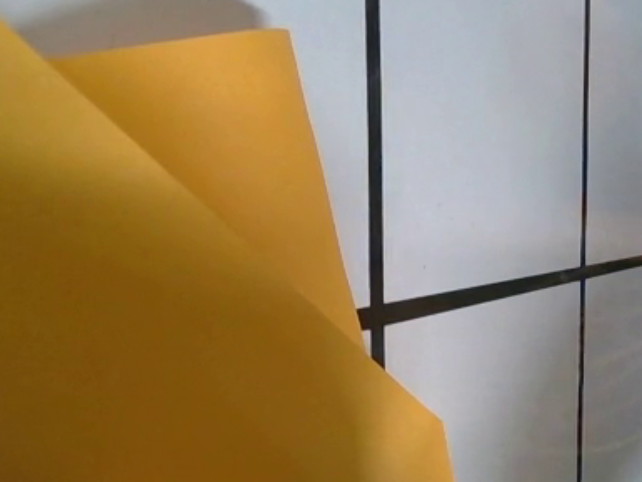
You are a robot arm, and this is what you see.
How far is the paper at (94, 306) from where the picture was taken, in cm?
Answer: 7.3
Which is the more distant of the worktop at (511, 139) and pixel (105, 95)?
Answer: worktop at (511, 139)
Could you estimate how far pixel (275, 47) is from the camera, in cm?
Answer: 9.3
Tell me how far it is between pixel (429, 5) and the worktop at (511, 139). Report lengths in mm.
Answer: 41
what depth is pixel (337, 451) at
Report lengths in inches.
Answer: 3.7
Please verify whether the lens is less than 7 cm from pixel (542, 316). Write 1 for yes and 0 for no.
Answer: 0
